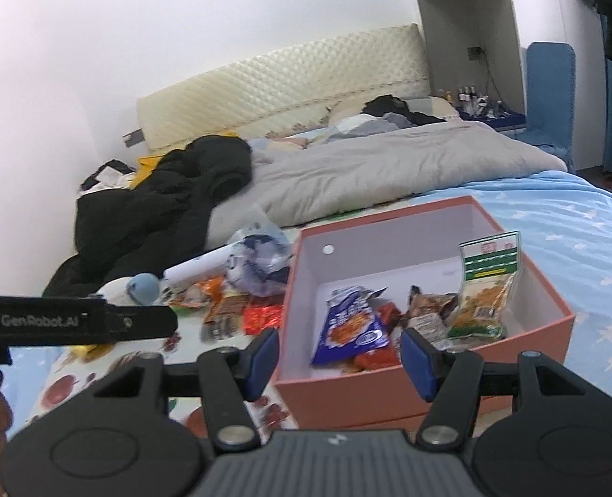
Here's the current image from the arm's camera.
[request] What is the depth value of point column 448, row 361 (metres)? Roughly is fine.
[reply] 0.09 metres
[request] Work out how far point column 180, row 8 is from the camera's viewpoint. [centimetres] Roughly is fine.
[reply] 169 centimetres
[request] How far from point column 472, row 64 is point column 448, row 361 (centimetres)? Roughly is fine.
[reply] 230 centimetres
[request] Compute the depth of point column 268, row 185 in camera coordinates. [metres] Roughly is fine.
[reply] 0.94 metres
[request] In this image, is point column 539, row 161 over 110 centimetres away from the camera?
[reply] no
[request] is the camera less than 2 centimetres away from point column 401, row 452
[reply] no
